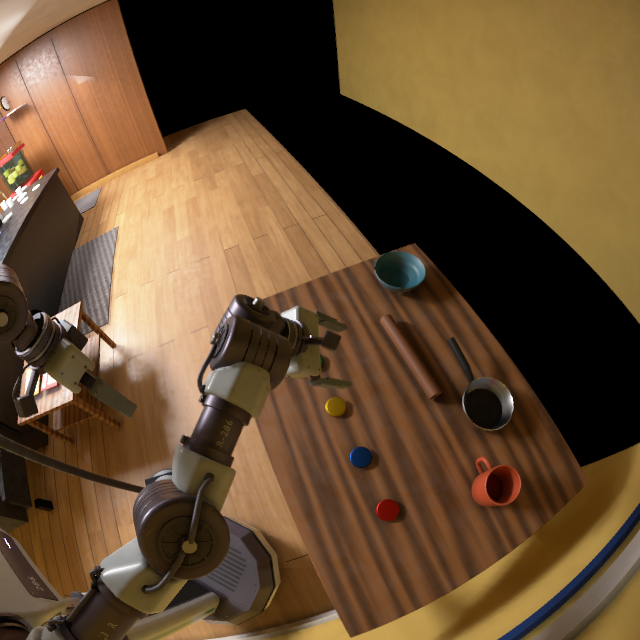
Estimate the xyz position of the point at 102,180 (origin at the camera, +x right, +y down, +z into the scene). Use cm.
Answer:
(-336.4, -215.8, 375.9)

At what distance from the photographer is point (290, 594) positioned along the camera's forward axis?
108.9 centimetres

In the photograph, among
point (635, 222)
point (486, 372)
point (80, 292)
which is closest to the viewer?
point (486, 372)

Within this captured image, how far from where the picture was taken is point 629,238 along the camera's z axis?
1557 mm

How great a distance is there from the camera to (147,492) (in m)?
0.274

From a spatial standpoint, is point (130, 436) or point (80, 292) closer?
point (130, 436)

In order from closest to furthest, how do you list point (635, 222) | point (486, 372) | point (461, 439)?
point (461, 439) → point (486, 372) → point (635, 222)

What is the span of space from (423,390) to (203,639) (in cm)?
165.7

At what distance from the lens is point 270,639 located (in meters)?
0.868

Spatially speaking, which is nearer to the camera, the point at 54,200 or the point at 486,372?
the point at 486,372

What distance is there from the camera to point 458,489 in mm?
607

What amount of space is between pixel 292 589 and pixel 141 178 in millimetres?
4716

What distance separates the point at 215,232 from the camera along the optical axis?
2.608 meters

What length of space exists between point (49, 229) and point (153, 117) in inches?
91.62

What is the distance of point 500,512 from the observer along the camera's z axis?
1.825 ft

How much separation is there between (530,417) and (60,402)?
78.69 inches

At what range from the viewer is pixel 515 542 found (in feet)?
1.658

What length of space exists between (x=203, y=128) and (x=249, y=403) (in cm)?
566.2

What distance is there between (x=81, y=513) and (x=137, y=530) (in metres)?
1.956

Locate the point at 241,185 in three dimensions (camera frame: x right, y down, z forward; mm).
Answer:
(-822, -1408, 3044)

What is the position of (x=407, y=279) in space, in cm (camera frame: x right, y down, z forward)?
(27.5, -12.7, 96.4)

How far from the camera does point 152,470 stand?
4.856ft
